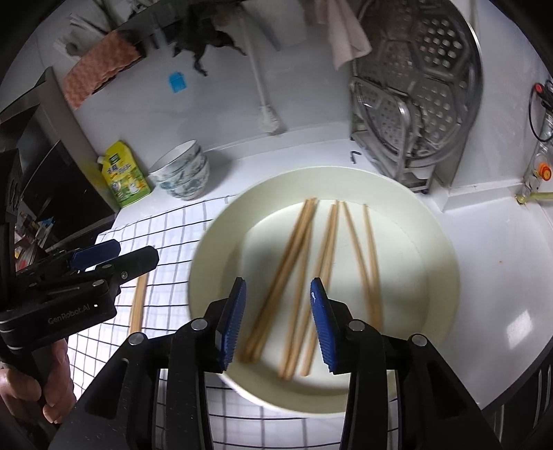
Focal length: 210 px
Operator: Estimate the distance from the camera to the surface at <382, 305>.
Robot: 20.5 cm
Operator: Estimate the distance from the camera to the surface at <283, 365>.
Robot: 18.7 cm
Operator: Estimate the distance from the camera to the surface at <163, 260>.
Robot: 33.9 cm
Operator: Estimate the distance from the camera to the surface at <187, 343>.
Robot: 6.3 cm
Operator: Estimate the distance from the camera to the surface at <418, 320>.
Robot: 18.2 cm
